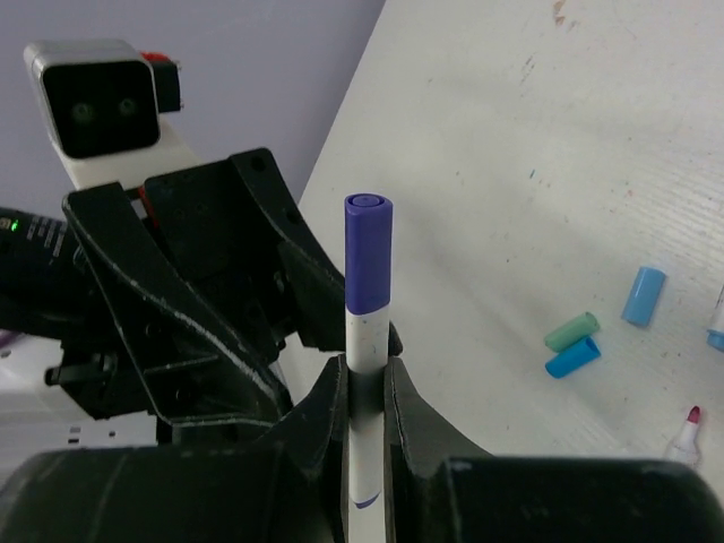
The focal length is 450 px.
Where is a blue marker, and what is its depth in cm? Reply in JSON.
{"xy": [368, 212], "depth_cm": 10.5}
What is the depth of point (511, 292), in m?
0.309
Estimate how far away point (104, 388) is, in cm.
28.4
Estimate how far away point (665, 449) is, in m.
0.216
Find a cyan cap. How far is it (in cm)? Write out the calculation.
Position in the image: (647, 287)
Endpoints: (633, 324), (654, 268)
Size in pixels = sqrt((654 - 633)^2 + (324 - 268)^2) = 60 px
Actual size: about 3.2 cm
Depth = focal length * actual size / size in pixels = 450 * 3.2 / 60 = 24.0 cm
